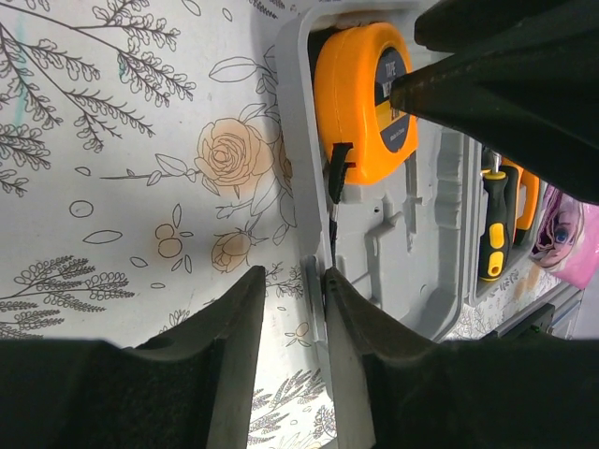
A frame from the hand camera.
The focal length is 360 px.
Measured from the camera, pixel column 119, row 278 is 12.4 cm away.
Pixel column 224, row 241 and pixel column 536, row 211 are 28.4 cm apart.
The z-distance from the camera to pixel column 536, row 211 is 30.8 cm.
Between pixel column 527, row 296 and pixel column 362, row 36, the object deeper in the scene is pixel column 527, row 296.
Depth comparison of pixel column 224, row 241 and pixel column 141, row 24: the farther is pixel column 224, row 241.
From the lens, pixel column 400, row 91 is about 13.0 cm away.
